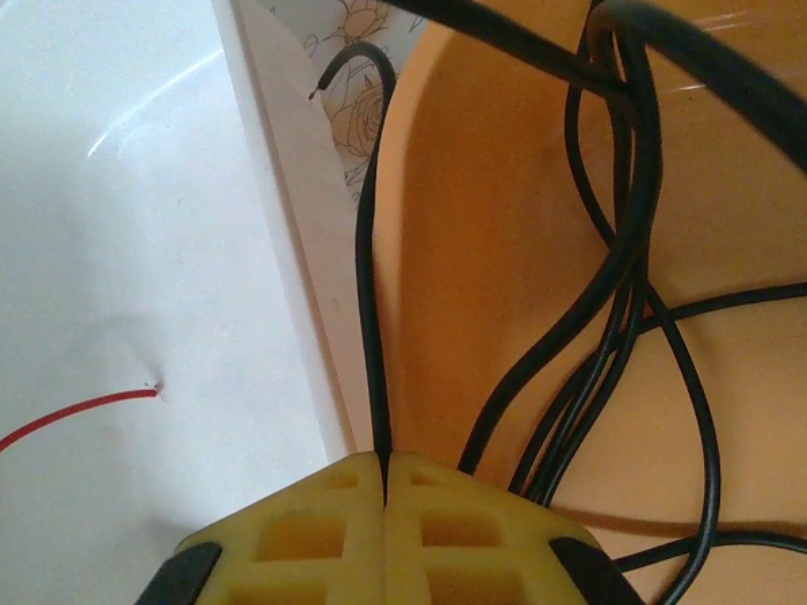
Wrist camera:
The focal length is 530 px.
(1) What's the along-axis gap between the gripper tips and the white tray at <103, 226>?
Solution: 15.9 cm
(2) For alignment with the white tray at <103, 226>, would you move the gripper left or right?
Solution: left
